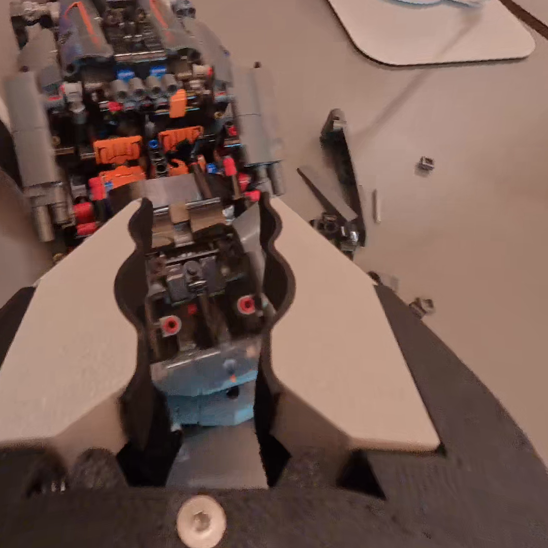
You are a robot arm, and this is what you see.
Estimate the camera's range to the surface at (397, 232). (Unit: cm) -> ~25.3 cm.
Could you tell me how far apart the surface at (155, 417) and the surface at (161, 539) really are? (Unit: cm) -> ~12.4 cm.
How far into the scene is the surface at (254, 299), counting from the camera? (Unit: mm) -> ~164 mm.
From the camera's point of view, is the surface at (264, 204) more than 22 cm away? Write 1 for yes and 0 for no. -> 0
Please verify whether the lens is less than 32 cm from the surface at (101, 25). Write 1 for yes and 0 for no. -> 1
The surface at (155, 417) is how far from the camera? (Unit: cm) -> ~16.5 cm.
